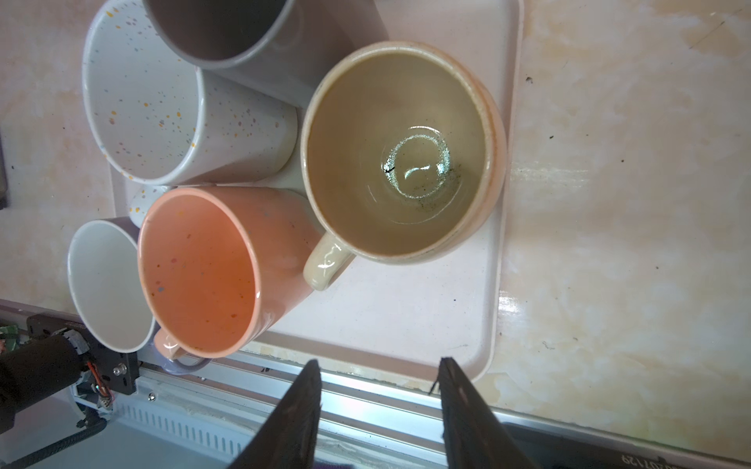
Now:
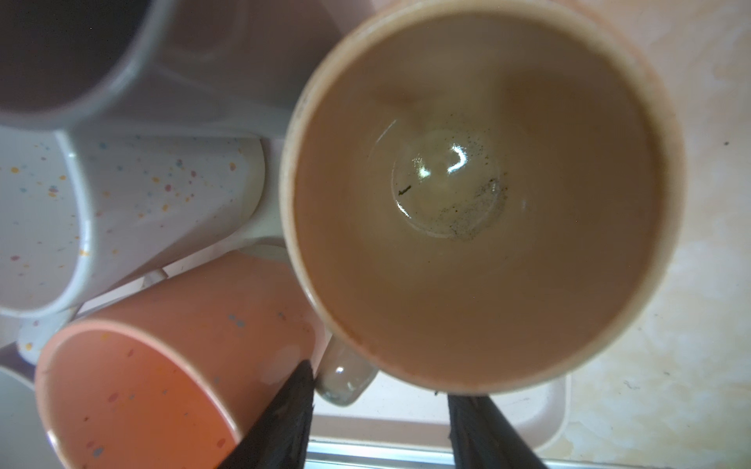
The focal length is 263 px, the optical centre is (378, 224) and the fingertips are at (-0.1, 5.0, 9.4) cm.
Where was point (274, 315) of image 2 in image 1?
[287, 222]
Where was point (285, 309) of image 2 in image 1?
[294, 222]
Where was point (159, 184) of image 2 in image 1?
[236, 119]
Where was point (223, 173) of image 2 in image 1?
[270, 127]
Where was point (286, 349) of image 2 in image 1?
[290, 258]
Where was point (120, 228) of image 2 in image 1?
[212, 138]
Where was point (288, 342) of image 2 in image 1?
[291, 254]
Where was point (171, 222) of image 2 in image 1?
[236, 146]
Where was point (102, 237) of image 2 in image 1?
[204, 139]
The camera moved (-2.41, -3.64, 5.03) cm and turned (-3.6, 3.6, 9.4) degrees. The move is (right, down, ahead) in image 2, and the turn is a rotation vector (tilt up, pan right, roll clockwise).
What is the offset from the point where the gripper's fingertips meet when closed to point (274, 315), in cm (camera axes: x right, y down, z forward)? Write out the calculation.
Same point in image 1: (287, 222)
Lens distortion: small
Without the rotation = (287, 222) rotated by (3.6, -3.6, -9.4) degrees = (268, 222)
Parallax in y = 222 − 315 = -93 px
Pixels from centre = 222 − 224 = -2 px
Depth = (focal length × move down − pixels from centre × move ahead) ÷ parallax = (263 × (-3.64) − (-2) × 5.03) ÷ (-93) = (-957.32 − (-10.06)) ÷ (-93) = -947.26 ÷ (-93) = 10.2 cm
Right of the camera ≈ -4.1 cm
Down from the camera ≈ 3.3 cm
Offset = (right, down, depth) − fingertips = (-4.1, 3.3, 10.2) − (-0.1, 5.0, 9.4) = (-4.0, -1.7, 0.8) cm
Between the fingers? maybe
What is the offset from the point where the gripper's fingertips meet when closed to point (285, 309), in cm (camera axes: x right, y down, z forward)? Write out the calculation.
Same point in image 1: (294, 222)
Lens distortion: small
Without the rotation = (294, 222) rotated by (3.6, -3.6, -9.4) degrees = (275, 221)
Parallax in y = 221 − 309 = -88 px
Pixels from centre = 221 − 224 = -3 px
Depth = (focal length × move down − pixels from centre × move ahead) ÷ parallax = (263 × (-3.64) − (-3) × 5.03) ÷ (-88) = (-957.32 − (-15.09)) ÷ (-88) = -942.23 ÷ (-88) = 10.7 cm
Right of the camera ≈ -3.8 cm
Down from the camera ≈ 3.3 cm
Offset = (right, down, depth) − fingertips = (-3.8, 3.3, 10.7) − (-0.1, 5.0, 9.4) = (-3.7, -1.7, 1.3) cm
Between the fingers? no
